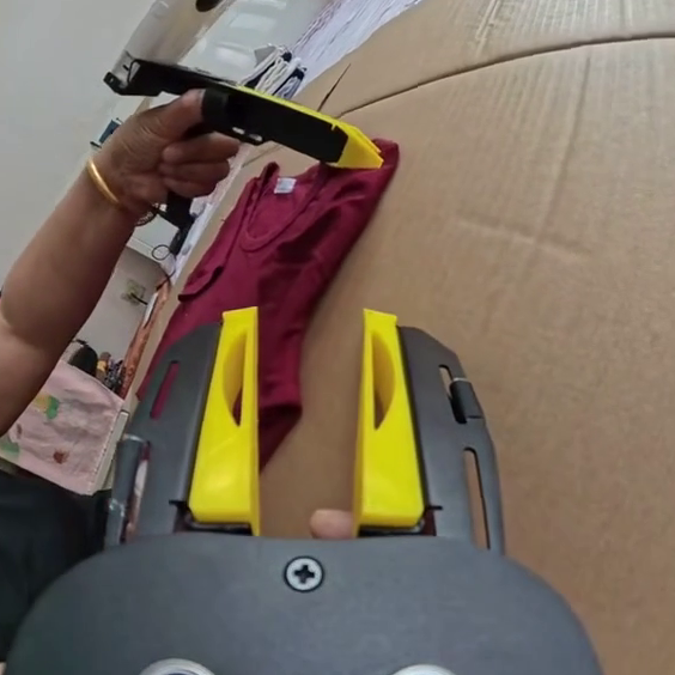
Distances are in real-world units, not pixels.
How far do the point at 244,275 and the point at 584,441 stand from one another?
1.224 m

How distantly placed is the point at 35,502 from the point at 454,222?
1.826 meters

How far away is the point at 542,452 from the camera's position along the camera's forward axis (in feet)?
1.137

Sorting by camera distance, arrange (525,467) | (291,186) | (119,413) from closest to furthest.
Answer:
(525,467) → (291,186) → (119,413)

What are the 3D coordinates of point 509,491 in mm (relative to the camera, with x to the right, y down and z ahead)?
(214, 188, 358)

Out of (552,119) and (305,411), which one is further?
(305,411)

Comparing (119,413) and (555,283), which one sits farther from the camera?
(119,413)

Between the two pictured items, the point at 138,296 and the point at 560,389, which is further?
the point at 138,296

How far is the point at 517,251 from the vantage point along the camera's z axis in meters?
0.467

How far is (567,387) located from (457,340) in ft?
0.610

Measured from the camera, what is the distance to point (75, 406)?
393.4 cm

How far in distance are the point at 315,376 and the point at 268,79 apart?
12.363ft

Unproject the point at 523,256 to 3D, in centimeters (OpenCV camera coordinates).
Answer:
(28.6, -11.9, 45.7)

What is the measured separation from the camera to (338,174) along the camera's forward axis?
995 mm

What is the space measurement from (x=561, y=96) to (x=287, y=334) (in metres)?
0.820

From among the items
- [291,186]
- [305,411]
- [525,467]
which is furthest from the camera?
[291,186]

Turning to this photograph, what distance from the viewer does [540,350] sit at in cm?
39.5

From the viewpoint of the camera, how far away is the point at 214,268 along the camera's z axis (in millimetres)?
1578

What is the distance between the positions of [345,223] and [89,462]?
5709mm

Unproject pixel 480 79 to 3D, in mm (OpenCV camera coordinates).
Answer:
(381, -643, 652)

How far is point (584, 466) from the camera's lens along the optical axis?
30.2 cm

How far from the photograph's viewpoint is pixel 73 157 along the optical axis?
12.503 ft

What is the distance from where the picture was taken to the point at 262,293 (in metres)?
1.026
